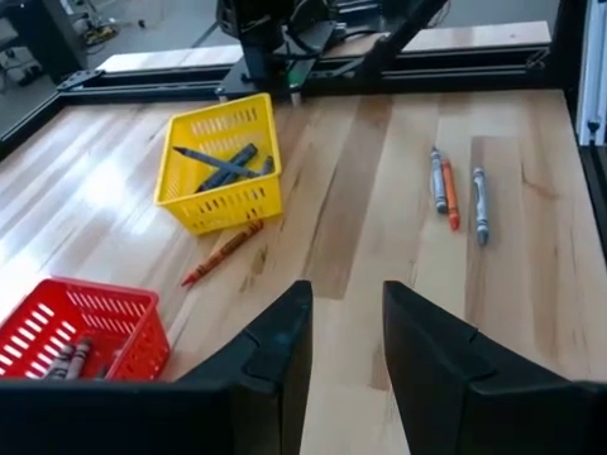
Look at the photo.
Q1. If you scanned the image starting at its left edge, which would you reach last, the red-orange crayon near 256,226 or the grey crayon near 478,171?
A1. the grey crayon

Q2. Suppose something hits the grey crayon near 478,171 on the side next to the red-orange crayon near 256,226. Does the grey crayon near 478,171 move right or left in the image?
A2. right

